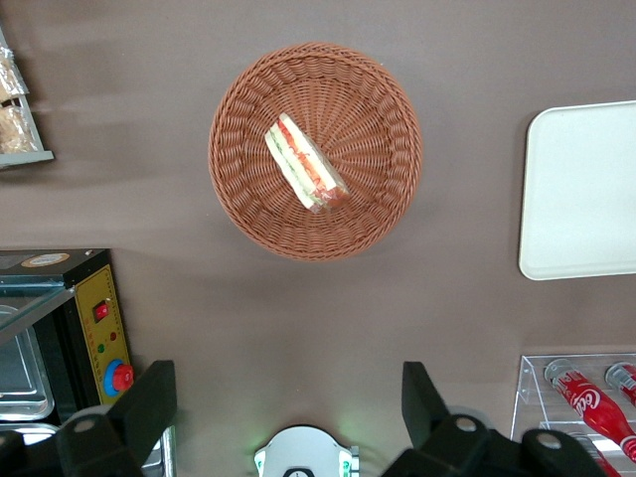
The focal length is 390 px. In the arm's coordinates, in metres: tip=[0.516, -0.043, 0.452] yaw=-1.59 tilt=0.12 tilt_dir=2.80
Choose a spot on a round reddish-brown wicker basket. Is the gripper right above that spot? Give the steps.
Round reddish-brown wicker basket: at (248, 210)
Going straight down, the gripper lands at: (321, 197)
Offset right in the picture ≈ -0.108 m
Offset up in the picture ≈ -0.013 m
Picture right, in the arm's axes = (cos(yaw), sin(yaw)) = (cos(-1.59), sin(-1.59)) = (-0.019, -1.000)
Picture up, in the arm's axes = (-sin(yaw), cos(yaw)) = (1.000, -0.019)
Move = offset right × picture right + offset up × picture up = -0.108 × (-0.019, -1.000) + (-0.013) × (1.000, -0.019) = (-0.011, 0.108) m
Target = tip + move = (0.516, -0.043) + (-0.011, 0.108) = (0.505, 0.065) m
Length of the move = √((-0.011)² + 0.108²) = 0.109 m
Lined up (within 0.02 m)? 0.109 ≥ 0.02, so no
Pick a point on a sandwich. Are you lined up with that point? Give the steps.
Sandwich: at (303, 164)
Going straight down, the gripper lands at: (321, 197)
Offset right in the picture ≈ -0.020 m
Offset up in the picture ≈ 0.059 m
Picture right, in the arm's axes = (cos(yaw), sin(yaw)) = (cos(-1.59), sin(-1.59)) = (-0.019, -1.000)
Picture up, in the arm's axes = (-sin(yaw), cos(yaw)) = (1.000, -0.019)
Move = offset right × picture right + offset up × picture up = -0.020 × (-0.019, -1.000) + 0.059 × (1.000, -0.019) = (0.059, 0.019) m
Target = tip + move = (0.516, -0.043) + (0.059, 0.019) = (0.575, -0.024) m
Length of the move = √(0.059² + 0.019²) = 0.062 m
Lined up (within 0.02 m)? 0.062 ≥ 0.02, so no
